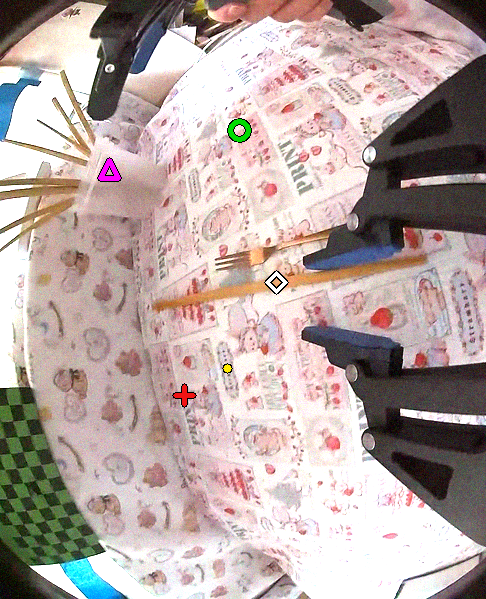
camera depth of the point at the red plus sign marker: 20.4 cm
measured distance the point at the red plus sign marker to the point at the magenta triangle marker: 24.3 cm
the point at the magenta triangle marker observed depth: 17.5 cm
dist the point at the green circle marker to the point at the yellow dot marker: 21.0 cm
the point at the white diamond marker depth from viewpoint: 14.6 cm
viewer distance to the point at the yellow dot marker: 17.1 cm
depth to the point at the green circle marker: 17.0 cm
